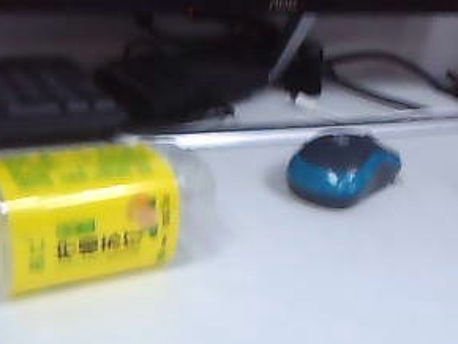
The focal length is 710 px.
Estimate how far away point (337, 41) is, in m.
0.71
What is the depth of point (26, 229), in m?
0.31
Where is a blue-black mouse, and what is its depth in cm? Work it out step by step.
Pixel: (337, 169)
Endpoints: (343, 134), (343, 207)
Apparent span = 207 - 134 = 73 px
Real span ≈ 4.9 cm
Distance = focal length × real span / apparent span = 710 × 4.9 / 73 = 47.7 cm
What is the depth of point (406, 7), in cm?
60.1
